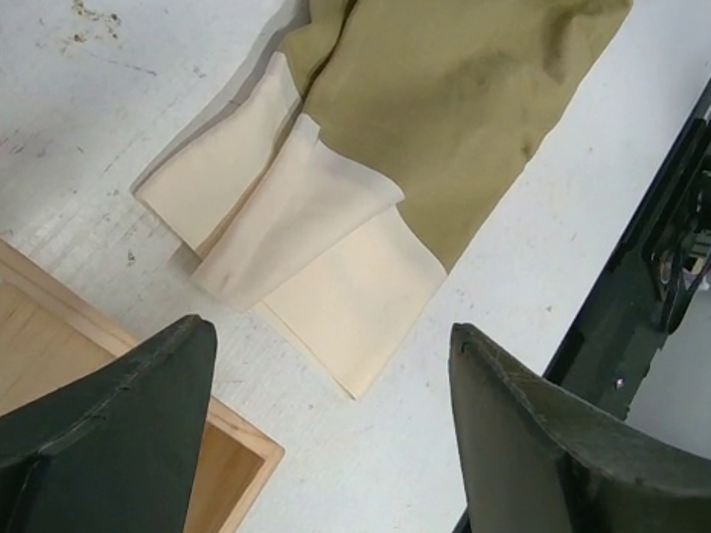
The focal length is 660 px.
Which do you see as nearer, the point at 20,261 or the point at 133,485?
the point at 133,485

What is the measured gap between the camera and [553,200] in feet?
1.341

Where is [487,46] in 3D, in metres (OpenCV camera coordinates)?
(0.064, -0.106, 0.316)

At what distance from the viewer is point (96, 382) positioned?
10.2 centimetres

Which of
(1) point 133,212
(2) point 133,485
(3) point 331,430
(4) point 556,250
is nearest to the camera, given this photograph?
(2) point 133,485

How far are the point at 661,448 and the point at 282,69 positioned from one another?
0.188 m

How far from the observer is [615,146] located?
0.453 meters

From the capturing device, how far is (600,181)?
1.470ft

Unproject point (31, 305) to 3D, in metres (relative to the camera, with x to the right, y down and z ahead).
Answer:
(-0.097, 0.012, 0.195)

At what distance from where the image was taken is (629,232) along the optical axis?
20.21 inches

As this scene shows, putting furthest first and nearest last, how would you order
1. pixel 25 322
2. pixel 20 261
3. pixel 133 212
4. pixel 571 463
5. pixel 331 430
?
pixel 331 430, pixel 133 212, pixel 25 322, pixel 20 261, pixel 571 463

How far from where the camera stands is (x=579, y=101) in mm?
405

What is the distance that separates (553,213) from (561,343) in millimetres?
107

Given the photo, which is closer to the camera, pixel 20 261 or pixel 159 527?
pixel 159 527

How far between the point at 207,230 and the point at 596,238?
317 millimetres

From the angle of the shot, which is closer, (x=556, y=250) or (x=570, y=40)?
(x=570, y=40)

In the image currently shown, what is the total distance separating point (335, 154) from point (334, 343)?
0.086 meters

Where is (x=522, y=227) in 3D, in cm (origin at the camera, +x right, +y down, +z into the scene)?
(9.9, -2.3, 39.1)

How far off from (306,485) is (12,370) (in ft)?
0.504

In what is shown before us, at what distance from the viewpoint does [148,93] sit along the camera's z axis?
0.211 meters

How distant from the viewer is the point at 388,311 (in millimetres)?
309

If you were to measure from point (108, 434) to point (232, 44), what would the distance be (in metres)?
0.173

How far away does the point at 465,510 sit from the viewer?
41.6cm
